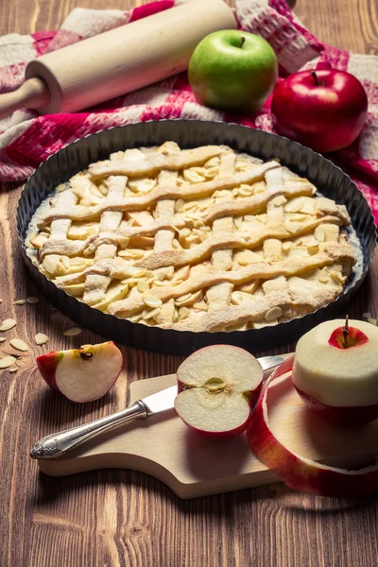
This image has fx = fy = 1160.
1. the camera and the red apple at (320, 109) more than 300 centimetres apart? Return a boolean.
False
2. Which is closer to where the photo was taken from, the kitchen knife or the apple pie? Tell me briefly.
The kitchen knife is closer to the camera.
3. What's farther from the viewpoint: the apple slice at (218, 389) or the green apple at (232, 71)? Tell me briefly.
The green apple.
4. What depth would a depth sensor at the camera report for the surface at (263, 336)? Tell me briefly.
Approximately 86.4 centimetres.
